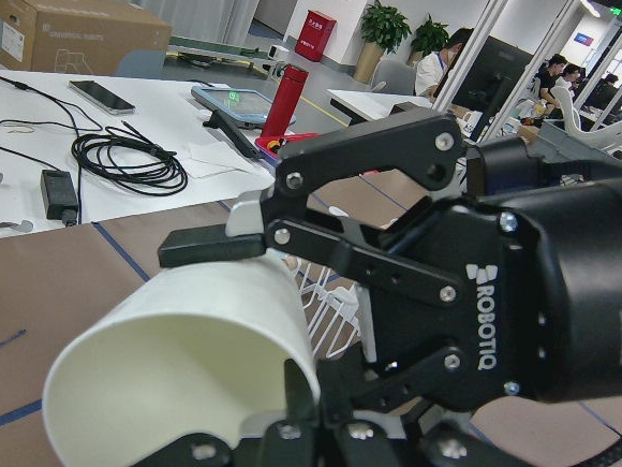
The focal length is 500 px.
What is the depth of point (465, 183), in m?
0.209
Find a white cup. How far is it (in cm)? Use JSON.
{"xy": [187, 359], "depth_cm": 19.9}
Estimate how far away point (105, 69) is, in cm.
296.7
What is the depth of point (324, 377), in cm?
14.5
